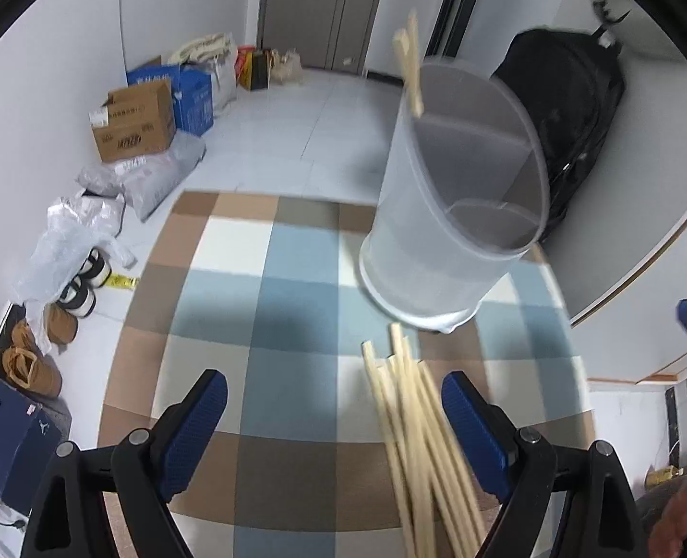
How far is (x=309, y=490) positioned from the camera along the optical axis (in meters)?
0.150

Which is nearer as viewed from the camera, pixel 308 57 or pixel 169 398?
pixel 169 398

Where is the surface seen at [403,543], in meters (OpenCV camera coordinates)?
(0.042, 0.173, 0.134)

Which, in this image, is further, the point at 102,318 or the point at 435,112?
the point at 102,318

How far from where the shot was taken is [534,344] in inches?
9.73

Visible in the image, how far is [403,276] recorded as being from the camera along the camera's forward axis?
0.651 feet

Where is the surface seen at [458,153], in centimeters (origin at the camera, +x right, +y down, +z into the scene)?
(7.5, -8.3, 17.1)

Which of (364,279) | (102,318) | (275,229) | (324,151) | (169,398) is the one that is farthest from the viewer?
(324,151)

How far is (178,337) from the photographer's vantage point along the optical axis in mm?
191

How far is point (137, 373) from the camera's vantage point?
0.167 metres

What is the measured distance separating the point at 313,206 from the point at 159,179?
2.480 feet

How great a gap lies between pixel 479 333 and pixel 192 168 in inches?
41.53

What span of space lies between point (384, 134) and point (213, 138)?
2.621 ft

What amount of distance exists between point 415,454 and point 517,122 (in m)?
0.251

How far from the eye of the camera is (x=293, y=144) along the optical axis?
1136 millimetres

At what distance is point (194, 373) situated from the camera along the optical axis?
0.179m

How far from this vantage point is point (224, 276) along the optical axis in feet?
0.756

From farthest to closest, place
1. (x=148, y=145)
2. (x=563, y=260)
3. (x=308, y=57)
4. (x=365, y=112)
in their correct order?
(x=308, y=57) → (x=365, y=112) → (x=148, y=145) → (x=563, y=260)

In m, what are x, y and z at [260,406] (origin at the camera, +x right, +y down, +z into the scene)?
(-0.054, 0.084, 0.178)

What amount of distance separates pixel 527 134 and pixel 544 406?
9.11 inches

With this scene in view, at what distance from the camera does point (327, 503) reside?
0.147m

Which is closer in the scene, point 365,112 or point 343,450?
point 343,450

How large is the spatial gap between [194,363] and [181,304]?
5.2 centimetres
